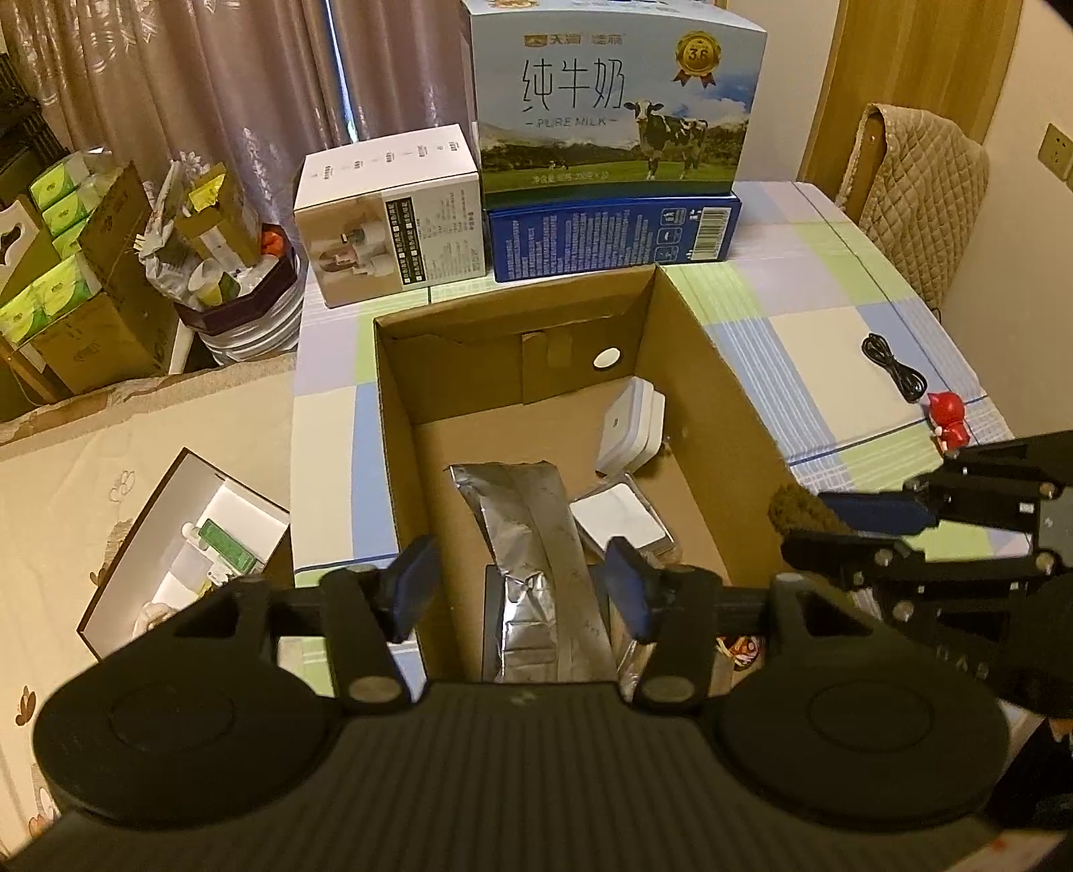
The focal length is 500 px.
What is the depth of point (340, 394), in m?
0.45
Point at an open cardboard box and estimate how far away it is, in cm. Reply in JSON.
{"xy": [711, 375], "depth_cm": 31.2}
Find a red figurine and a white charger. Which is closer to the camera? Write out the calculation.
Red figurine: pixel (947, 419), depth ≈ 38.3 cm
White charger: pixel (634, 429), depth ≈ 34.8 cm
Depths: 34.8 < 38.3
Closer to the camera: white charger
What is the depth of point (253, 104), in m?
1.07
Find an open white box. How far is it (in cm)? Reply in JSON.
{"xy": [194, 536], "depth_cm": 61.3}
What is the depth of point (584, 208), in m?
0.46
